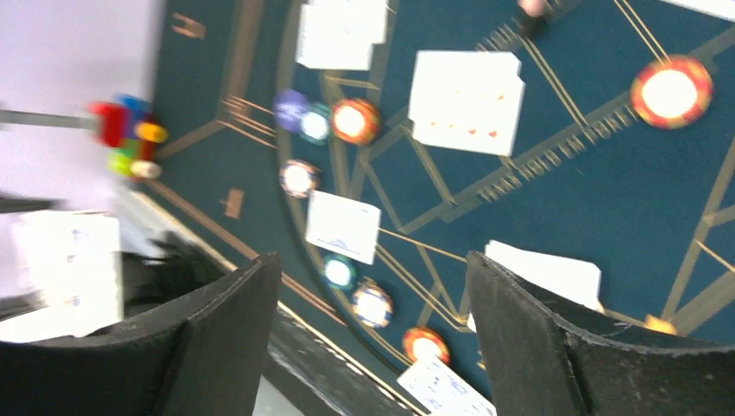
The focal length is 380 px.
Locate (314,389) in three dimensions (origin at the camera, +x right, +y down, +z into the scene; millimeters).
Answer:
(-77, 225, 477)

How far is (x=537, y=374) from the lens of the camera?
8.6 cm

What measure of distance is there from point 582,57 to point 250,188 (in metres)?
0.41

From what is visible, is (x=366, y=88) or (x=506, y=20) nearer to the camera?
(x=506, y=20)

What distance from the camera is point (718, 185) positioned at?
251mm

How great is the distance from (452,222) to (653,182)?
0.519ft

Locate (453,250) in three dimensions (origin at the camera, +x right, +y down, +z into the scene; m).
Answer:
(0.075, 0.036, 0.359)

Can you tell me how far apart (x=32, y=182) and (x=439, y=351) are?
705mm

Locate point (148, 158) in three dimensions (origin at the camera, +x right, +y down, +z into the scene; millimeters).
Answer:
(-382, -93, 632)

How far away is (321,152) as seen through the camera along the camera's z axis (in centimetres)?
43.3

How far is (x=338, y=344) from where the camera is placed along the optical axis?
1.491 feet

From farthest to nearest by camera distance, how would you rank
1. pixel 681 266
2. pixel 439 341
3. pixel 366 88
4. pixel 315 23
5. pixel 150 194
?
1. pixel 150 194
2. pixel 315 23
3. pixel 366 88
4. pixel 439 341
5. pixel 681 266

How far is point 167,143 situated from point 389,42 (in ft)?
1.41

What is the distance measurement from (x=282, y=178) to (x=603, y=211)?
1.143 ft

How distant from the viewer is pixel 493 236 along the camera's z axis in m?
0.34

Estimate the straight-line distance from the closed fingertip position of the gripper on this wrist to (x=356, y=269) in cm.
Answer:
27.7

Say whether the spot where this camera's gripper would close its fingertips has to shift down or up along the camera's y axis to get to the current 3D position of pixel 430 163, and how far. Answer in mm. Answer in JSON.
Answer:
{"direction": "up", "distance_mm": 74}

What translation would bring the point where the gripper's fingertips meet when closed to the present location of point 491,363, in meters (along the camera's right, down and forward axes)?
(0.039, 0.021, -0.031)

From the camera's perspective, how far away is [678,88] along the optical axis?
0.25 meters

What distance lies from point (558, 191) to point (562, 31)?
12.6cm

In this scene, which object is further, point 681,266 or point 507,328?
point 681,266

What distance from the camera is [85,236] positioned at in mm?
216

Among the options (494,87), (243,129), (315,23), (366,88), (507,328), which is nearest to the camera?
(507,328)

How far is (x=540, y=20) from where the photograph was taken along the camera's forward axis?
0.951 feet

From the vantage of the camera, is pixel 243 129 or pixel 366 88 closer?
pixel 366 88

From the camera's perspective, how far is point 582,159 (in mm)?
293

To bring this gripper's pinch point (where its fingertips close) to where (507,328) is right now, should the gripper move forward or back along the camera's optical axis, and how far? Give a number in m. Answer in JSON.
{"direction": "back", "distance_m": 0.044}
